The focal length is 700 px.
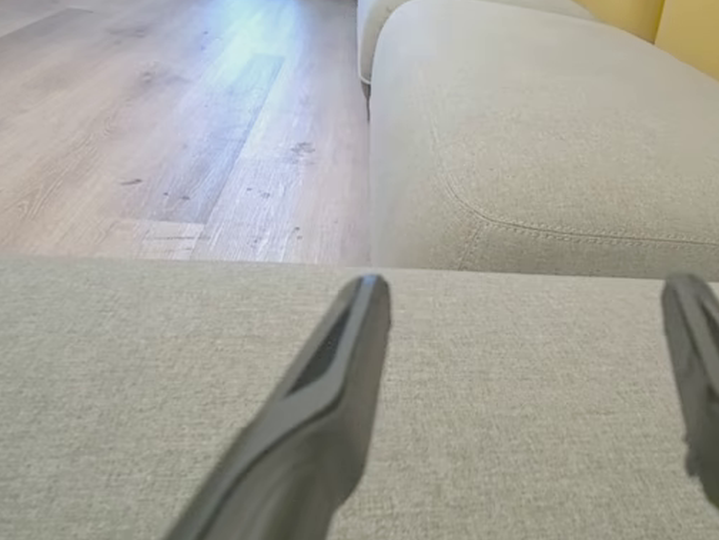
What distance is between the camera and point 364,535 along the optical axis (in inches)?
7.97

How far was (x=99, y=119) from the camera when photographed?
1.59m

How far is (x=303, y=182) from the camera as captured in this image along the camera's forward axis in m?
1.40

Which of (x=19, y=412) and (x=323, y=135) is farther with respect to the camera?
(x=323, y=135)

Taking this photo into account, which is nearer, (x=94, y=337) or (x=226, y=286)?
(x=94, y=337)

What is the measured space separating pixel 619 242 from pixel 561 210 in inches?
2.06

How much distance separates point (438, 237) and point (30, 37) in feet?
6.25

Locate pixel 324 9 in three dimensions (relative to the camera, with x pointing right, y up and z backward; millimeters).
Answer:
(-144, 1109, -3031)

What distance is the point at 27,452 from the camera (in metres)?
0.23

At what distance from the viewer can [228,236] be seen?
1175mm

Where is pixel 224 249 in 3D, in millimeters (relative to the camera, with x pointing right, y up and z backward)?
(-197, 33, -1132)

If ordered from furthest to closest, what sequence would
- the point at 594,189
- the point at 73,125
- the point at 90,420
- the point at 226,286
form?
1. the point at 73,125
2. the point at 594,189
3. the point at 226,286
4. the point at 90,420

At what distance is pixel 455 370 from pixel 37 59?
1.92m

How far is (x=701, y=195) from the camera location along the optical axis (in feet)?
1.82

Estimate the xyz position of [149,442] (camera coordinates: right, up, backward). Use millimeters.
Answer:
(-63, -53, -236)

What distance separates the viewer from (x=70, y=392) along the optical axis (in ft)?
0.85

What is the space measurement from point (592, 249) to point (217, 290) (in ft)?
0.98

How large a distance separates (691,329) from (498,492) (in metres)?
0.15

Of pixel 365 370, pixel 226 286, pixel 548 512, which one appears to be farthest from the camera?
pixel 226 286

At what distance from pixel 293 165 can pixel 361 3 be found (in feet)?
2.56

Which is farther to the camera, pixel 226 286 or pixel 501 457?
pixel 226 286

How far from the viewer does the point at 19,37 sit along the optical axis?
2084 mm

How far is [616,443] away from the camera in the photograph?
0.23 meters
